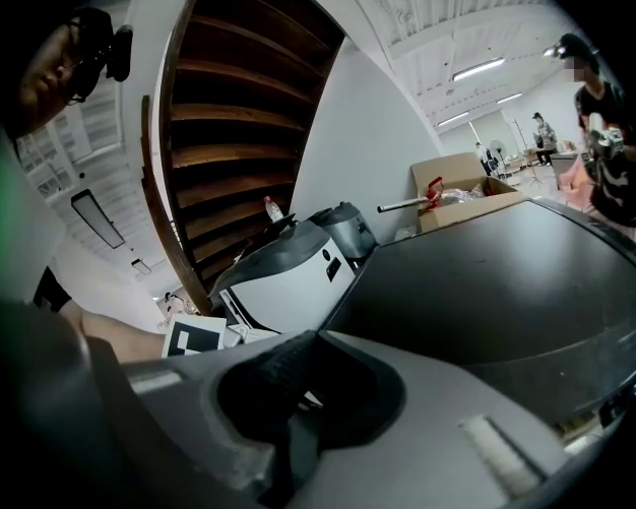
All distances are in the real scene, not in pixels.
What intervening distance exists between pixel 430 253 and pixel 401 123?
1.349 m

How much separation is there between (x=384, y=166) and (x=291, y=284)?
53.23 inches

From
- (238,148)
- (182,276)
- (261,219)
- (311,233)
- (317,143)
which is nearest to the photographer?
(311,233)

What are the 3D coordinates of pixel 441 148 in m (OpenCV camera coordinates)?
(1.040, -0.888, 0.926)

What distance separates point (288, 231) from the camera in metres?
0.577

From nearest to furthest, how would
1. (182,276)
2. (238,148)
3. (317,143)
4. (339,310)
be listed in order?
(339,310), (238,148), (182,276), (317,143)

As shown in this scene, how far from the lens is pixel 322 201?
1662 mm

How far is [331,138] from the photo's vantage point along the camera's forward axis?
50.77 inches

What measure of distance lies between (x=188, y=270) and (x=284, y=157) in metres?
1.402

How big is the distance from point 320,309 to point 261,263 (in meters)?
0.254

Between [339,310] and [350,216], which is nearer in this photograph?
[339,310]

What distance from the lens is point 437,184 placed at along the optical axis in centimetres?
67.0

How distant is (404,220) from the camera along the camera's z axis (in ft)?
4.401

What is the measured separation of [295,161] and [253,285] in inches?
60.56

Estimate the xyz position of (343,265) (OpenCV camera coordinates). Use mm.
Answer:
(127, 55, 742)

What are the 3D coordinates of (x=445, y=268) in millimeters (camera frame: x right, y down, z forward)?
(268, 30, 268)

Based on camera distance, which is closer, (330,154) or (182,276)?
(182,276)

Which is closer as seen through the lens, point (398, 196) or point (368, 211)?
point (398, 196)

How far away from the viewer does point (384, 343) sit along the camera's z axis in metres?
0.203

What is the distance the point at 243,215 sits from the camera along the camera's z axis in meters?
1.384

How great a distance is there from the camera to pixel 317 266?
1.825ft

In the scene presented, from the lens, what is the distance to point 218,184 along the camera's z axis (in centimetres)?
103.7

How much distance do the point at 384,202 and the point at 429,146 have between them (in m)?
0.647
